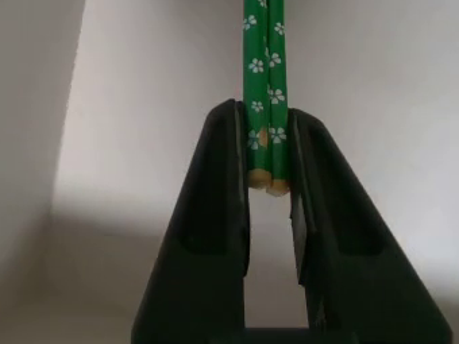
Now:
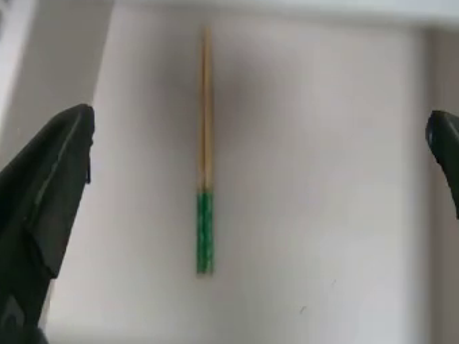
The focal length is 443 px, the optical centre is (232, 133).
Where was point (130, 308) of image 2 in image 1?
[155, 168]
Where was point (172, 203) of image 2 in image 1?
[212, 42]
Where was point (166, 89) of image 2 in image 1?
out of view
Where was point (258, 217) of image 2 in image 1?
[327, 72]
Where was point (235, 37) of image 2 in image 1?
out of view
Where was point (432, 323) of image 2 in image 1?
out of view
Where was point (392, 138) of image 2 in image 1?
out of view
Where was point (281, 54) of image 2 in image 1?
out of view
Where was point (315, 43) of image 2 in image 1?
out of view
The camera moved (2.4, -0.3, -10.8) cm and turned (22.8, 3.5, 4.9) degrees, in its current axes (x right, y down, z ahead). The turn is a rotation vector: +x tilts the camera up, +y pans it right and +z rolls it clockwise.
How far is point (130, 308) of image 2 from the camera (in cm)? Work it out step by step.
Match in image 1: (155, 168)
Lens distortion: small
Without the rotation = (155, 168) rotated by (-22.8, -3.5, -4.9) degrees = (127, 373)
Parallax in y = 373 - 308 = 65 px
Pixels from centre = 373 - 133 = 240 px
Depth = (focal length * move down - pixels from centre * move ahead) / parallax = (443 * (-0.3) - 240 * (-10.8)) / 65 = (-132.9 - (-2592)) / 65 = 2459.1 / 65 = 37.8 cm
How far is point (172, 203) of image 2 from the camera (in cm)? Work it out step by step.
Match in image 1: (212, 42)
Lens distortion: small
Without the rotation = (212, 42) rotated by (-22.8, -3.5, -4.9) degrees = (184, 224)
Parallax in y = 224 - 203 = 21 px
Pixels from centre = 224 - 133 = 91 px
Depth = (focal length * move down - pixels from centre * move ahead) / parallax = (443 * (-0.3) - 91 * (-10.8)) / 21 = (-132.9 - (-982.8)) / 21 = 849.9 / 21 = 40.5 cm
